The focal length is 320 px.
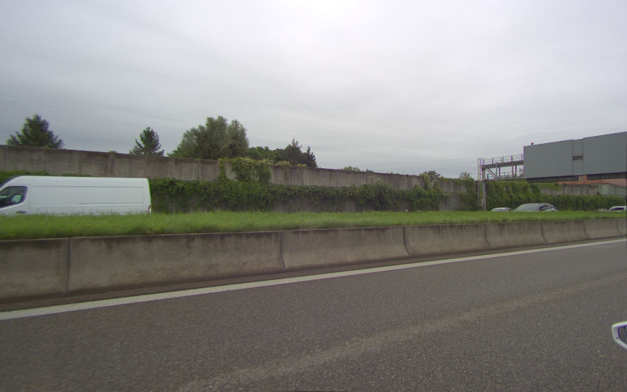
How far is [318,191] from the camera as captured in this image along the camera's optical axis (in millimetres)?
40439

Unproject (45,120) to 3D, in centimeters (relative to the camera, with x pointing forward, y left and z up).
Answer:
(4093, 3444, 958)

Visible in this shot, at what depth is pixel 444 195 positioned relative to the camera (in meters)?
54.1

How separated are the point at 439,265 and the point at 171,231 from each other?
557 cm

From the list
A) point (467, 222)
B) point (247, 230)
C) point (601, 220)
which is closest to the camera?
point (247, 230)

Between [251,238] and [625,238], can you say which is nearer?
[251,238]

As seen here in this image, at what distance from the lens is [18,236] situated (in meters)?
4.73

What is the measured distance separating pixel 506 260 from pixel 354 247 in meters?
3.93

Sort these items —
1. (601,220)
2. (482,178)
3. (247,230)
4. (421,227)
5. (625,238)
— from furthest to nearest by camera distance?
(482,178), (601,220), (625,238), (421,227), (247,230)

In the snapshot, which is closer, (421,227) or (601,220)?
(421,227)

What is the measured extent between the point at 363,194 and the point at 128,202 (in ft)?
112

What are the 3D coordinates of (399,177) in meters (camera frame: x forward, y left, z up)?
(48.74, -12.70, 3.02)

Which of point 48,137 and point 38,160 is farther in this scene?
point 48,137

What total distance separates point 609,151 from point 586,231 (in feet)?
131

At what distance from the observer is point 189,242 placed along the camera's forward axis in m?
5.73

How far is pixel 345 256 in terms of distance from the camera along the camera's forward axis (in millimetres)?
7318

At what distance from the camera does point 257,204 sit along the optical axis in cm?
3648

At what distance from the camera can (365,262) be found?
290 inches

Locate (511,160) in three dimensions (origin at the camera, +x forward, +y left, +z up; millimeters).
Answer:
(53291, -32416, 6028)

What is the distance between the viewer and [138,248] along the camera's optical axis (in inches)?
210

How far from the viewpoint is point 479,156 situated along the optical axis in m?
57.5

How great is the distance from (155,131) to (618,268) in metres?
50.1

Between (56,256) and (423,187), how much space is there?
50.3 meters
